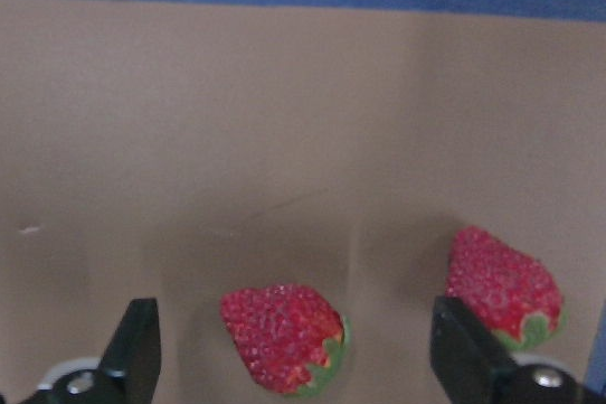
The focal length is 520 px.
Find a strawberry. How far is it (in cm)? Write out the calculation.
Pixel: (291, 338)
Edges: (278, 283), (296, 394)
Size in pixels = √((296 − 278)² + (394 − 283)²) = 112 px
Real size ≈ 3.2 cm
Distance = focal length × real size / size in pixels = 520 × 3.2 / 112 = 14.9 cm
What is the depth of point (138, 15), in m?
0.143
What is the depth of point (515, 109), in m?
0.151
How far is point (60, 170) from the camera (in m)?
0.155
